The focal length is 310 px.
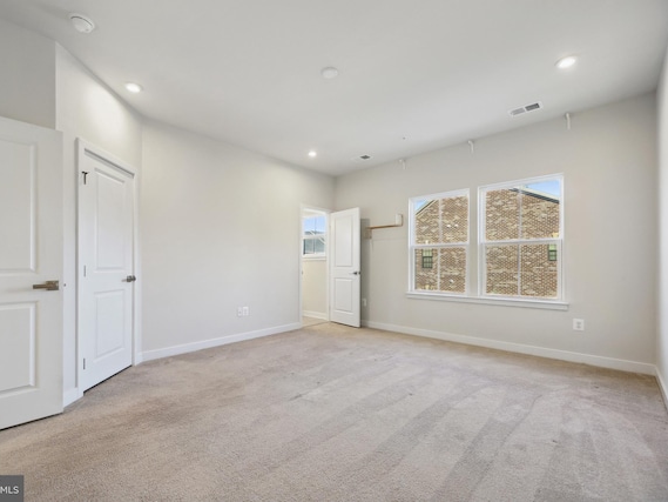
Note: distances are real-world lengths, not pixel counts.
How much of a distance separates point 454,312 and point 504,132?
249 cm

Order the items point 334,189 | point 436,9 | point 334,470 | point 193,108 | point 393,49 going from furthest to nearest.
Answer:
point 334,189 → point 193,108 → point 393,49 → point 436,9 → point 334,470

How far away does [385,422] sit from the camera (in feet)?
7.25

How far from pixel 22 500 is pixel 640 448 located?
131 inches

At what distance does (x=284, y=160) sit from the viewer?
5112 mm

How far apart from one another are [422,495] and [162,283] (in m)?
3.32

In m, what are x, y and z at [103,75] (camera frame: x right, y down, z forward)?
(-2.08, -1.58, 2.72)

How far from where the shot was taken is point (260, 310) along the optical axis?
4.68 m

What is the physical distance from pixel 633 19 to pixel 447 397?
3061 millimetres

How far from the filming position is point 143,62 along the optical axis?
2.57 meters

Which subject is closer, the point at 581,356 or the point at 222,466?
the point at 222,466

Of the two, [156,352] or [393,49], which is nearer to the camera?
[393,49]

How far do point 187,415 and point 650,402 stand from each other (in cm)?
360

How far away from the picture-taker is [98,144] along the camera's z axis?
276cm

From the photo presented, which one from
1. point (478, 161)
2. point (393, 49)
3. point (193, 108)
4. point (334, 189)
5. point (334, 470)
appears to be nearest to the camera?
point (334, 470)

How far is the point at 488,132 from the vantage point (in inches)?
165

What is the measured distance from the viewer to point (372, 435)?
204 cm

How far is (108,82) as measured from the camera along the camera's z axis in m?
2.83

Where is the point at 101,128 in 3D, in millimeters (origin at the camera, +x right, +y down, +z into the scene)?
(-2163, -1131, 2796)

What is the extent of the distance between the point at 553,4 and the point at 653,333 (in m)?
3.22

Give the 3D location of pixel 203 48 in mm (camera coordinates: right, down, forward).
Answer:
(-1038, -1596, 2429)

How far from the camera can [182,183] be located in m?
3.82

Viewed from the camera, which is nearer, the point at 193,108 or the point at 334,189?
the point at 193,108
